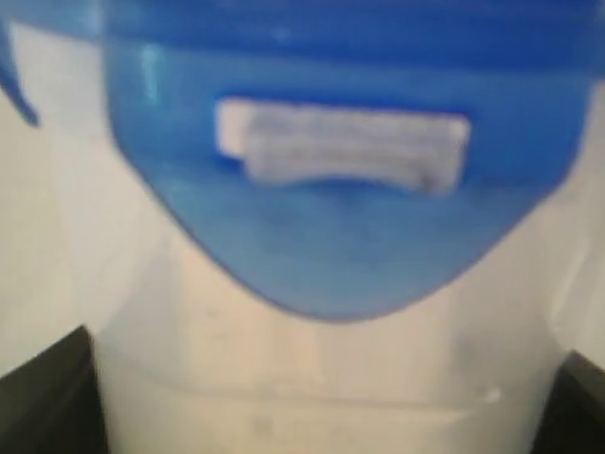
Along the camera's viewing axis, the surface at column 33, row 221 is 477 millimetres out.
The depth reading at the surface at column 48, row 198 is 487 millimetres.
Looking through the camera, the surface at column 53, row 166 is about 495 millimetres away.
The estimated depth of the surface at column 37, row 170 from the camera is 489 millimetres.
